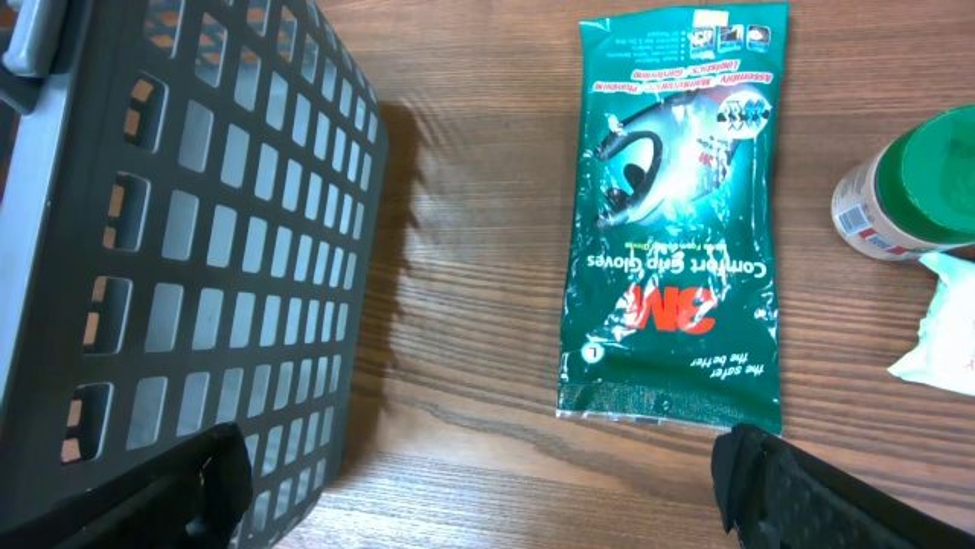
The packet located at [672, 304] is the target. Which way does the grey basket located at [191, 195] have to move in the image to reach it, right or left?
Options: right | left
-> right
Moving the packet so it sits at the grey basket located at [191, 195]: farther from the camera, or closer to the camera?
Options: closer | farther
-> closer
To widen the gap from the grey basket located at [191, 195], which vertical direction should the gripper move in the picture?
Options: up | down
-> down
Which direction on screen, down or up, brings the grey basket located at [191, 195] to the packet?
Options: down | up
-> down
